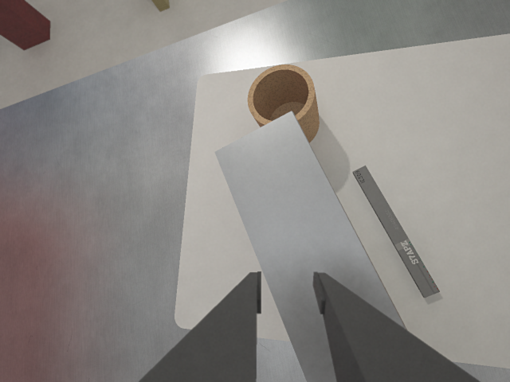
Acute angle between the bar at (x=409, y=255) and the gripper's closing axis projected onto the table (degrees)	66
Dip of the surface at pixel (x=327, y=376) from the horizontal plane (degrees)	0
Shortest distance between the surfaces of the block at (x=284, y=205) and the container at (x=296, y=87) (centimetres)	1.7
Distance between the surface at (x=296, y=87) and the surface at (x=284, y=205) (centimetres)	14.0
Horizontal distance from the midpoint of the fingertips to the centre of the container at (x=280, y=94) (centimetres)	13.8
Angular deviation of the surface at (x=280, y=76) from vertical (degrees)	0
